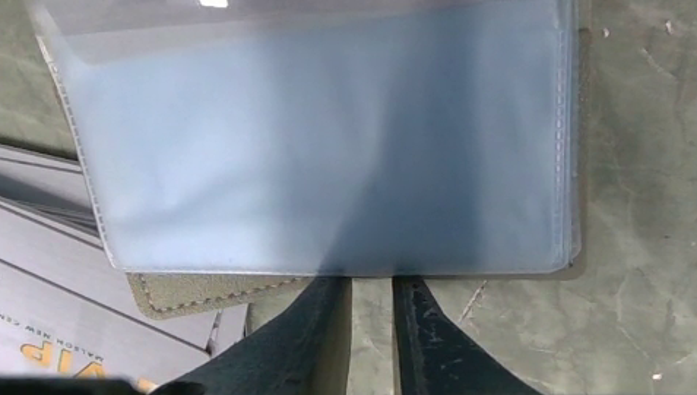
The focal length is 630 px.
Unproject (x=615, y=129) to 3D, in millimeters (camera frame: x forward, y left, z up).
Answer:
(118, -52, 13)

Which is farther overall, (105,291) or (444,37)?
(105,291)

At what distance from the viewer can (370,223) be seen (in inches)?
4.92

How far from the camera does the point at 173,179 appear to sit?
0.13 meters

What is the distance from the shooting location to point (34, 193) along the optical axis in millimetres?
158

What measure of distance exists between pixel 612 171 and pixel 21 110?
0.13 metres

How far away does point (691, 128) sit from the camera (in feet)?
0.37

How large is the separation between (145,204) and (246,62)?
0.132ft

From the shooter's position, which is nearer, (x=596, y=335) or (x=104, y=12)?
(x=104, y=12)

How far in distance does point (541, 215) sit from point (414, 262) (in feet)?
0.09

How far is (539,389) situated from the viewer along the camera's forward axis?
0.17 meters

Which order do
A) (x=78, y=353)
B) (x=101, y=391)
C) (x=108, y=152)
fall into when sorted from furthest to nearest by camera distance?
(x=78, y=353) → (x=108, y=152) → (x=101, y=391)

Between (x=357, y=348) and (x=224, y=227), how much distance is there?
5.9 cm

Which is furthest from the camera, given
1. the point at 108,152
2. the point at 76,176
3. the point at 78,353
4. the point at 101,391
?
the point at 78,353

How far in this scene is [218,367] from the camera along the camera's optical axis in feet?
0.28

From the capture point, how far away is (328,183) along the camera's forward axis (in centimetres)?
12.3

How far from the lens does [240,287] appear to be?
0.15 metres

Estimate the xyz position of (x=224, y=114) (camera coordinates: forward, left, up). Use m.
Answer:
(0.121, 0.023, 0.016)

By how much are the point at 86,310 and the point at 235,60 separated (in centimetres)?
8.8

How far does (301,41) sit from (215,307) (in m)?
0.07

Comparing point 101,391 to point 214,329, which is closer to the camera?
point 101,391

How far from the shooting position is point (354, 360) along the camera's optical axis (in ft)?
0.57

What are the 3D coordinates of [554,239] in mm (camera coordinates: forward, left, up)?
(118, -40, -8)
